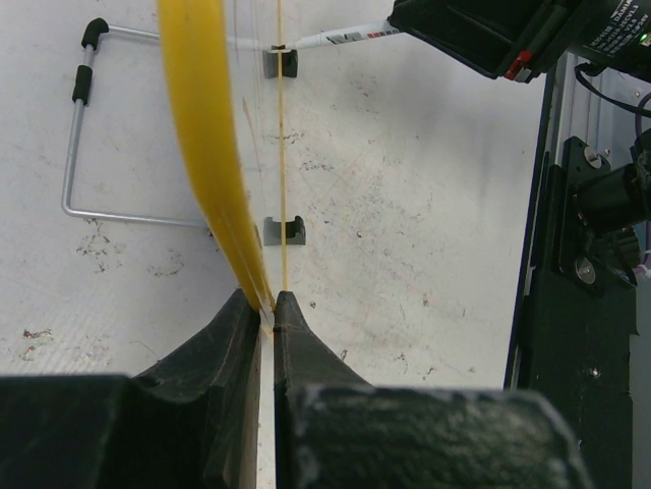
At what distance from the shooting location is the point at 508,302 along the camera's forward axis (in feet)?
1.42

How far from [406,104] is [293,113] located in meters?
0.13

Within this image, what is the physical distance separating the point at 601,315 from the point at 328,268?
0.32 meters

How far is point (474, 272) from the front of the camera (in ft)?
1.39

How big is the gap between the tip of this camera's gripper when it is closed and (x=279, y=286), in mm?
178

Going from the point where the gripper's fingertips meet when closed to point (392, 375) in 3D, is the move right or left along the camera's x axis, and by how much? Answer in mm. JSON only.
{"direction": "right", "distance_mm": 71}

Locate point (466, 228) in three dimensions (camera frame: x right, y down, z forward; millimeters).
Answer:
(134, -15, 438)

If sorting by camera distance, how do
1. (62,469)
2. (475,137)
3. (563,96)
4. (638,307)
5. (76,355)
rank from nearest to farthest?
(62,469)
(76,355)
(475,137)
(638,307)
(563,96)

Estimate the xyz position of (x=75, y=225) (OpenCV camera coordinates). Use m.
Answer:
(-0.163, -0.012, 0.272)

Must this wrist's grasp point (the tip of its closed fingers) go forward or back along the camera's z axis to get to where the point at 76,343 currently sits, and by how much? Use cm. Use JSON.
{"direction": "forward", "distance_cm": 10.3}

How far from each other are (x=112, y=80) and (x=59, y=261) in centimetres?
14.4

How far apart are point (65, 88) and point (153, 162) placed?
0.264 feet

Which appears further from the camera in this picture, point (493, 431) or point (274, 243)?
point (274, 243)

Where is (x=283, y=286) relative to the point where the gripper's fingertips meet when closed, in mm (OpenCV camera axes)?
(-12, 13, 179)

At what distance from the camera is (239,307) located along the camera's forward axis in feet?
0.39

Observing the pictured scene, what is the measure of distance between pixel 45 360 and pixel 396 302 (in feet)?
0.85

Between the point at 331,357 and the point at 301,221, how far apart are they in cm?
25.4

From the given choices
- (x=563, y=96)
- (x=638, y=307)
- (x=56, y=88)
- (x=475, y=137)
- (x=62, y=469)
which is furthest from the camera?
(x=563, y=96)

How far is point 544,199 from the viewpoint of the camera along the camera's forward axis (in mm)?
509

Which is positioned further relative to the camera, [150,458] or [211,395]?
[211,395]

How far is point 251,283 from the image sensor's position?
94 millimetres

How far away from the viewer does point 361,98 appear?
42.9cm

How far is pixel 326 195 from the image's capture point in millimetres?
373

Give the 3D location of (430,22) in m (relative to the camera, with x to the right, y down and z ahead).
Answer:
(0.068, -0.145, 0.296)

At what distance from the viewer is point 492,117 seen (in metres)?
0.52

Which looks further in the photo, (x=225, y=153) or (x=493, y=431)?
(x=225, y=153)

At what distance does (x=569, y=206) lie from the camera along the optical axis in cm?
51.4
